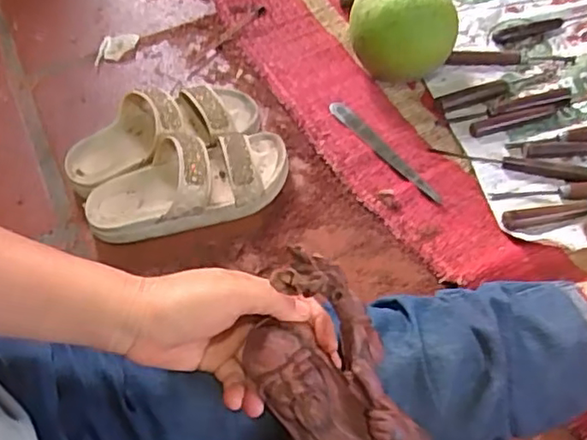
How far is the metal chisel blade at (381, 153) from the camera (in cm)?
74.2
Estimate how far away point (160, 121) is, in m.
0.684
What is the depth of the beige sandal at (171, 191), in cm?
67.6
